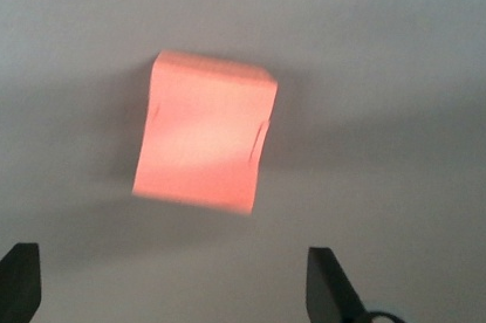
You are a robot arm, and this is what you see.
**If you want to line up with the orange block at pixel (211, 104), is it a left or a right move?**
From what I can see, right.

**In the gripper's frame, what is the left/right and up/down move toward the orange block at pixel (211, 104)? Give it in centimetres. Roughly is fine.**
Move 1 centimetre right and 6 centimetres up.

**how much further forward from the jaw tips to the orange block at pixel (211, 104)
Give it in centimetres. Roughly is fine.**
Estimated 4 centimetres.

